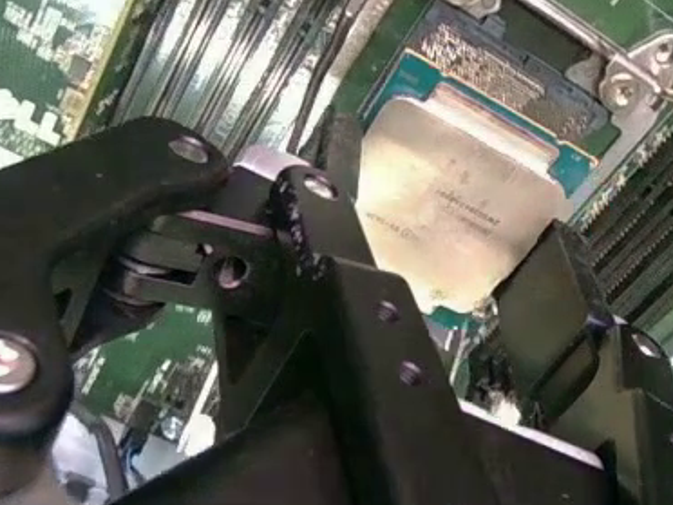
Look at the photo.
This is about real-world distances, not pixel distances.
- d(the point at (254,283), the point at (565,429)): 54 mm
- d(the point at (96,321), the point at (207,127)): 91 mm
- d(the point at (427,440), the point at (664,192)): 140 mm
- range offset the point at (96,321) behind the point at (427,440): 29 mm
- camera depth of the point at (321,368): 85 mm
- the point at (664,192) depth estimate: 182 mm
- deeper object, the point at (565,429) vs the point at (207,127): the point at (207,127)
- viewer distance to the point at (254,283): 107 mm
